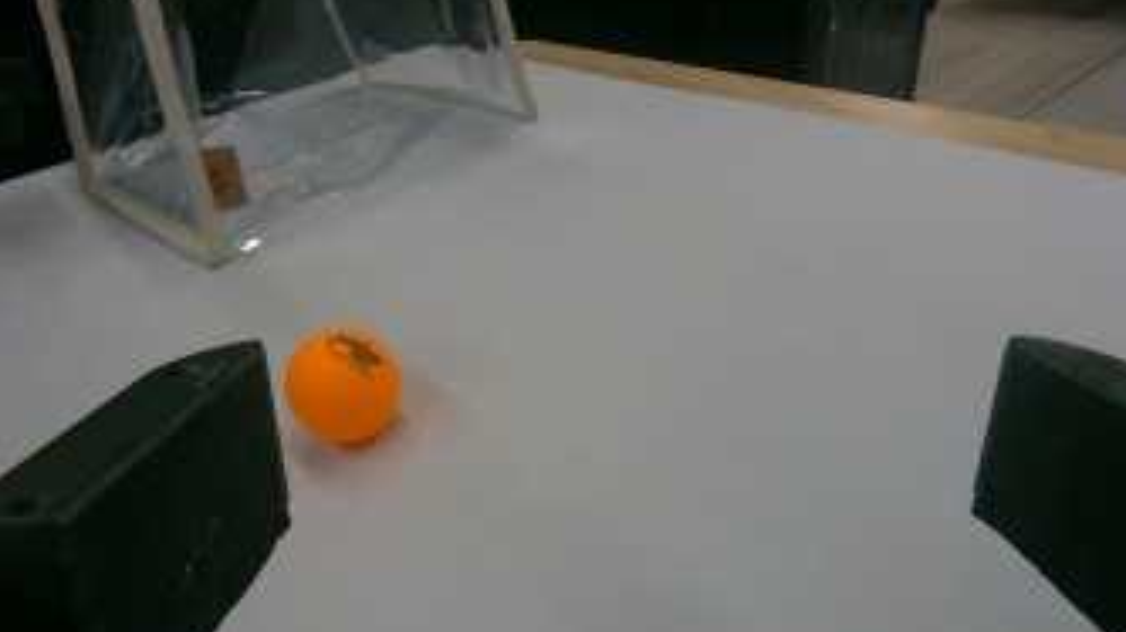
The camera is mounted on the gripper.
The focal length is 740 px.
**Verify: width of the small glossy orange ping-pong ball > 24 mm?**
yes

